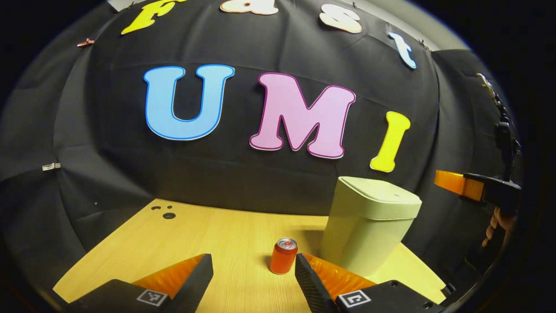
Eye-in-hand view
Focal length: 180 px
> Estimate the real-world distance between the orange pop can seen at (283, 255) and the pale green bin seen at (366, 234). Report lengths in inches.
approximately 8.1 inches
> hey which is further back, the pale green bin seen at (366, 234) or the spot at (164, 288)
the pale green bin seen at (366, 234)
> need distance the spot at (244, 284) to the spot at (321, 251)
Report lengths in inches.
approximately 11.1 inches
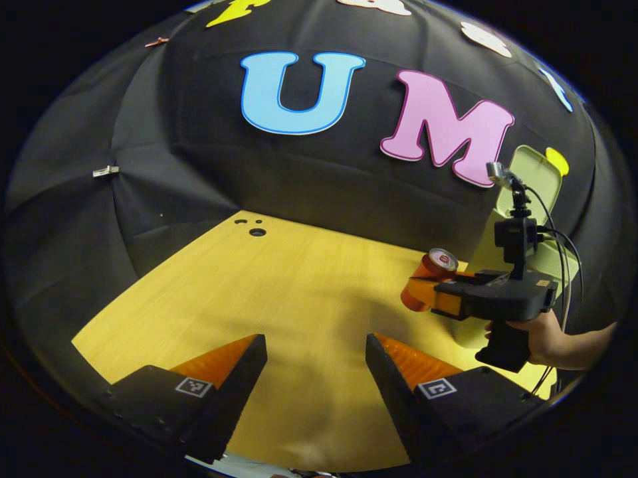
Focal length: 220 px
> Estimate the real-world distance between the spot at (345, 394) and the spot at (414, 175). Report lengths in inches.
approximately 22.6 inches
> hey which is further back, the spot at (452, 214) or the spot at (479, 341)
the spot at (452, 214)
> need distance the spot at (321, 114) to the spot at (479, 341)
Report lengths in inches.
approximately 27.7 inches
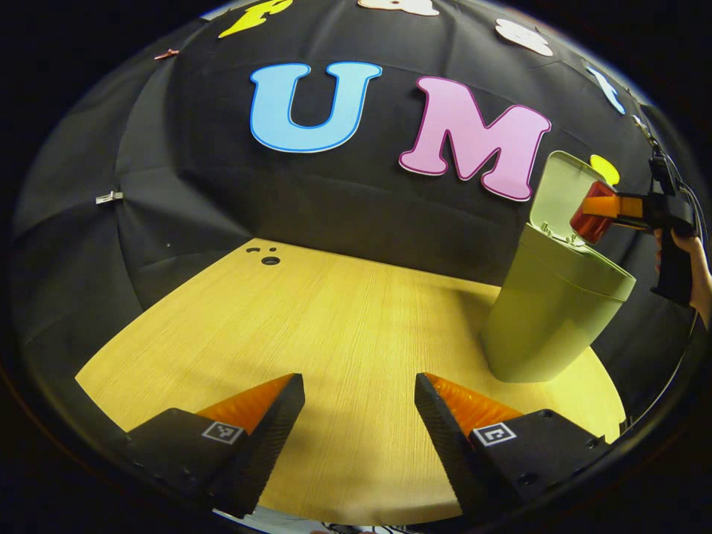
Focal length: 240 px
> Estimate the real-world distance between the spot at (178, 301) and the spot at (294, 335). Report lengths in inches.
approximately 10.9 inches
> hey which is further back, the wooden table seen at (328, 334) or the pale green bin seen at (555, 315)
the wooden table
> need distance the spot at (248, 333) to the wooden table seen at (328, 334)
Report lengths in inches.
approximately 5.8 inches
